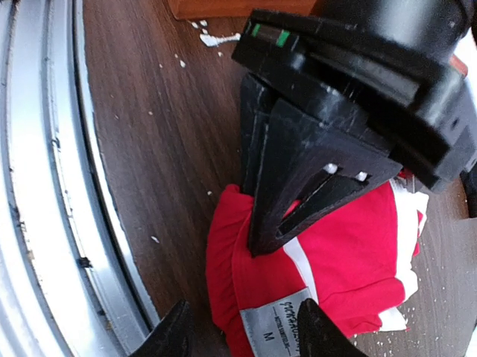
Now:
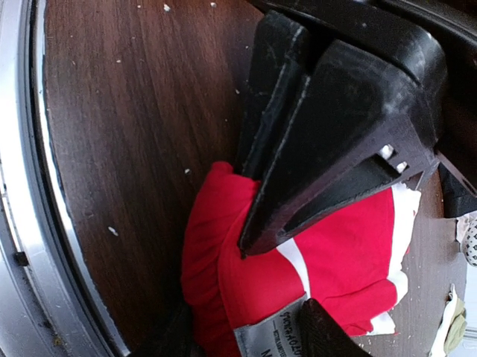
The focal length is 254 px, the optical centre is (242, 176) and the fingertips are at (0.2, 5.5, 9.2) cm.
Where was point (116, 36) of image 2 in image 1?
[146, 92]
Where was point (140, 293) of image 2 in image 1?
[176, 285]
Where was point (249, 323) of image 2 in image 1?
[253, 306]
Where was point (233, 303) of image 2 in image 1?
[241, 291]
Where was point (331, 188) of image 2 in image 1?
[314, 197]
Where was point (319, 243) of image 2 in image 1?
[322, 245]
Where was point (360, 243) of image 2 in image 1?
[363, 244]
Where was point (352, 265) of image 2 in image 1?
[356, 264]
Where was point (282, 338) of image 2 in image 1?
[284, 324]
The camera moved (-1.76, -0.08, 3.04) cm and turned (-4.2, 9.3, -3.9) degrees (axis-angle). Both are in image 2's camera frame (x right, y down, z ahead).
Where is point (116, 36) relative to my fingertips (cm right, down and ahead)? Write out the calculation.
In image 1: (146, 92)
Lens distortion: too large to triangulate
Depth ≈ 9.0 cm
Right of the camera ≈ -5.5 cm
Down from the camera ≈ -6.2 cm
From the fingertips = (right, down, depth) - fingertips = (-5.5, -6.2, 9.0) - (0.2, 5.5, 9.2) = (-5.7, -11.7, -0.2) cm
Between the fingers? no
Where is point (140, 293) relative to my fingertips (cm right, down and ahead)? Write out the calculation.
In image 1: (176, 285)
Lens distortion: too large to triangulate
Depth ≈ 8.8 cm
Right of the camera ≈ -4.0 cm
Down from the camera ≈ 4.6 cm
From the fingertips = (right, down, depth) - fingertips = (-4.0, 4.6, 8.8) - (0.2, 5.5, 9.2) = (-4.2, -0.9, -0.4) cm
Between the fingers? maybe
